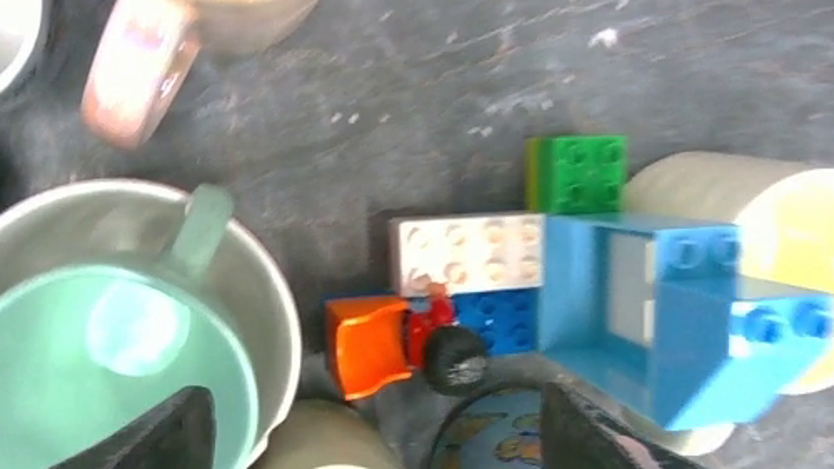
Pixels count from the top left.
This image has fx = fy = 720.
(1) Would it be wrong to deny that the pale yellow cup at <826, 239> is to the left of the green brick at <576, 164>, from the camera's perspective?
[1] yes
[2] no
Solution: 2
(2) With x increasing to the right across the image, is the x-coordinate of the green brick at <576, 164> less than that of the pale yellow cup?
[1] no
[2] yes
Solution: 2
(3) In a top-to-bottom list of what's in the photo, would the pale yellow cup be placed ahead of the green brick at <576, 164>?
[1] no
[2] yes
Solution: 1
